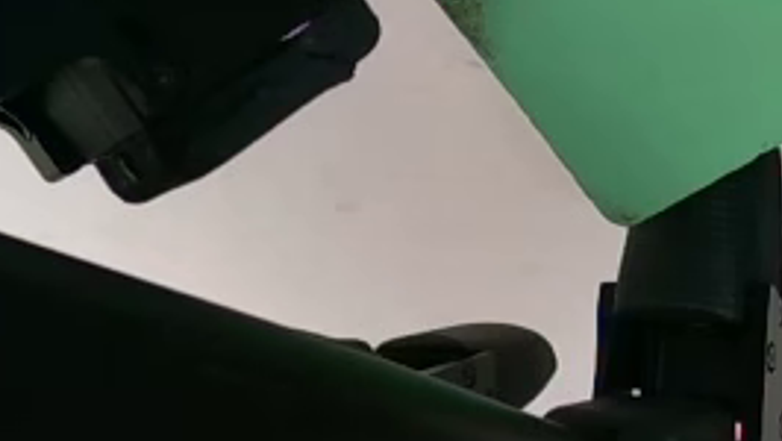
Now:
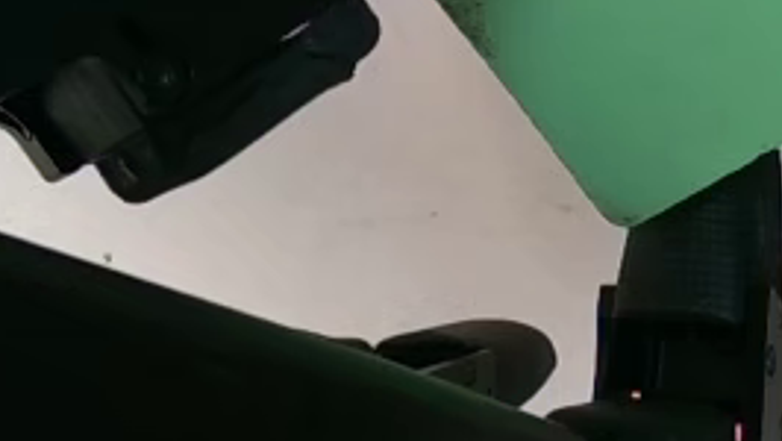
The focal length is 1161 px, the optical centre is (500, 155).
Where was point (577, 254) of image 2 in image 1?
[490, 109]
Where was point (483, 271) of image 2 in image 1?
[402, 130]
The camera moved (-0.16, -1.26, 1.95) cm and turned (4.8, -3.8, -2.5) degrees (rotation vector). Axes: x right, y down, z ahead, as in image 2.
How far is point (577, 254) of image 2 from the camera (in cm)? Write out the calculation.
In image 1: (490, 109)
Lens distortion: small
With the camera's turn undone = (490, 109) rotated by (-4.8, 3.8, 2.5) degrees = (567, 208)
Disparity in y = 208 - 254 = -46 px
Pixels from centre = 208 - 155 = 53 px
Depth = (focal length · move down - pixels from centre · move ahead) / disparity = (1161 · (-1.26) - 53 · 1.95) / (-46) = (-1462.86 - 103.35) / (-46) = -1566.21 / (-46) = 34.0 cm
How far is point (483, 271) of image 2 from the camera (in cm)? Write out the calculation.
In image 1: (402, 130)
Lens distortion: small
With the camera's turn undone = (402, 130) rotated by (-4.8, 3.8, 2.5) degrees = (478, 225)
Disparity in y = 225 - 271 = -46 px
Pixels from centre = 225 - 155 = 70 px
Depth = (focal length · move down - pixels from centre · move ahead) / disparity = (1161 · (-1.26) - 70 · 1.95) / (-46) = (-1462.86 - 136.5) / (-46) = -1599.36 / (-46) = 34.8 cm
